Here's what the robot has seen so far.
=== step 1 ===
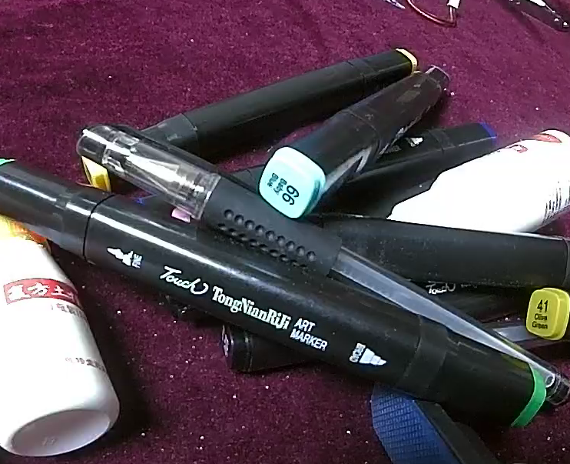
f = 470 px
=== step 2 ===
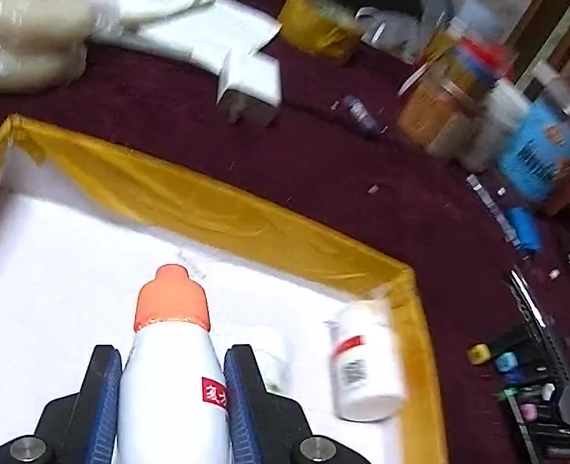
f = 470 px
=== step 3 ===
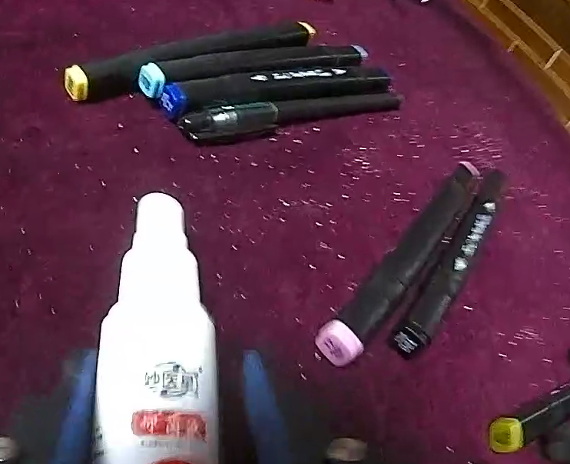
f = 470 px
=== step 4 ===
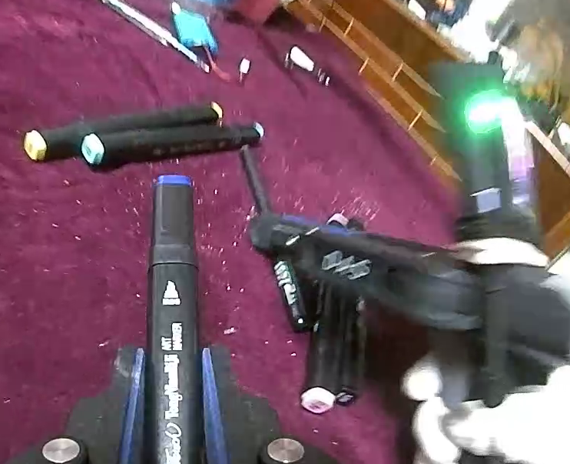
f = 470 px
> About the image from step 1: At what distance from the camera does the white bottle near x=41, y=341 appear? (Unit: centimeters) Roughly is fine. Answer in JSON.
{"estimate_cm": 8}
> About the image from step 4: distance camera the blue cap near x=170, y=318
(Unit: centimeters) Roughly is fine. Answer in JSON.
{"estimate_cm": 13}
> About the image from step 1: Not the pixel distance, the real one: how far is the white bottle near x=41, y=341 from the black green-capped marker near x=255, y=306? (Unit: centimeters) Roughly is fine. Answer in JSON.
{"estimate_cm": 4}
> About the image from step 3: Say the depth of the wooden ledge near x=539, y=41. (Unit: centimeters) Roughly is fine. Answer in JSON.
{"estimate_cm": 84}
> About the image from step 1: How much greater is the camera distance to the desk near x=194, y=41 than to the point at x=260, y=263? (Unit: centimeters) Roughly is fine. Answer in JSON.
{"estimate_cm": 10}
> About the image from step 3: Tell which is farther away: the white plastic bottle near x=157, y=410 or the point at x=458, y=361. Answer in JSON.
{"estimate": "point at x=458, y=361"}
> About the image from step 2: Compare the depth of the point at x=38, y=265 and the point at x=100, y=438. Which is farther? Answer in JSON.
{"estimate": "point at x=38, y=265"}
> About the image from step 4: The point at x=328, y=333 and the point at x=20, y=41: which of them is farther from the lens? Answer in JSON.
{"estimate": "point at x=20, y=41"}
